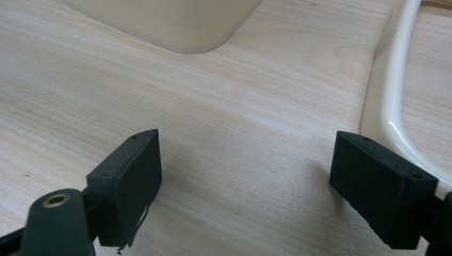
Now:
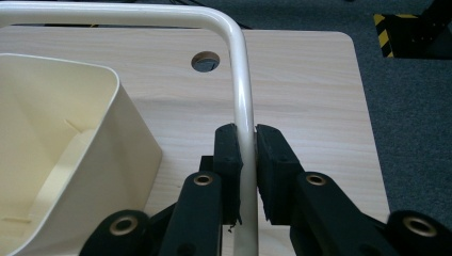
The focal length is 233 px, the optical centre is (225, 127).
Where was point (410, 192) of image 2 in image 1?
out of view
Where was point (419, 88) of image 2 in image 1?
out of view
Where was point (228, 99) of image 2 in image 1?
out of view
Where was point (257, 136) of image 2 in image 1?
on the gripper
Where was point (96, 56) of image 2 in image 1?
out of view
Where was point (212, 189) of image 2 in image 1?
on the gripper
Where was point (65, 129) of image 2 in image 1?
out of view
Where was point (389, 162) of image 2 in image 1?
out of view
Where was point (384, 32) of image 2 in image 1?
out of view
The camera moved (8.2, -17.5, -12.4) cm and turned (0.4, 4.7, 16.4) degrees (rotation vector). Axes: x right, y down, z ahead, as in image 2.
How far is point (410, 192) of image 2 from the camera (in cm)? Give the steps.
Match in image 1: out of view, so can't triangulate
Estimated depth ≈ 88.8 cm
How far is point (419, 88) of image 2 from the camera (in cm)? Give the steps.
Match in image 1: out of view, so can't triangulate
Estimated depth ≈ 110.5 cm
